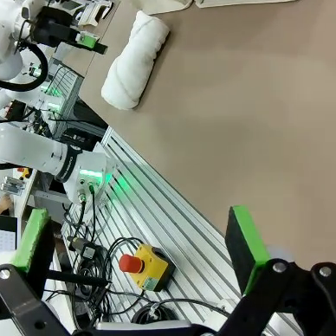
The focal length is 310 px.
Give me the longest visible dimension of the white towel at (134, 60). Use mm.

208 millimeters, roughly.

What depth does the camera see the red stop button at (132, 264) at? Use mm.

The camera is 602 millimeters from the red stop button at (132, 264).

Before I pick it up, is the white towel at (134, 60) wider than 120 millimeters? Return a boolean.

false

